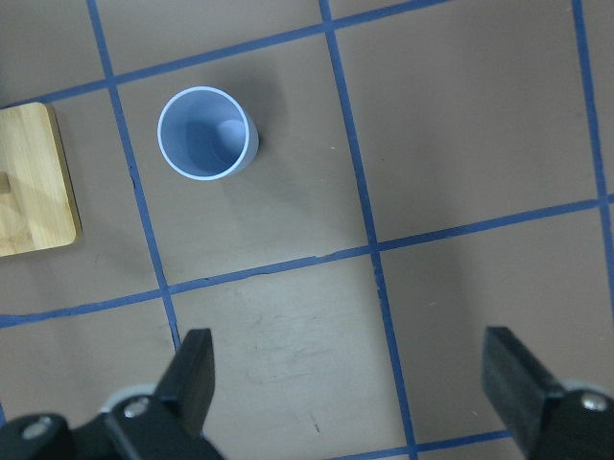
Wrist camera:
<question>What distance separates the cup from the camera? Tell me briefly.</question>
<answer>The camera is separated from the cup by 46.9 centimeters.</answer>
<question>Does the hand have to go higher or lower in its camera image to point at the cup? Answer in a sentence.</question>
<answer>As shown by the wrist cam, the gripper reaches the cup in aim by moving up.</answer>
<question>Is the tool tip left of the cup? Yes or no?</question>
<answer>No.</answer>
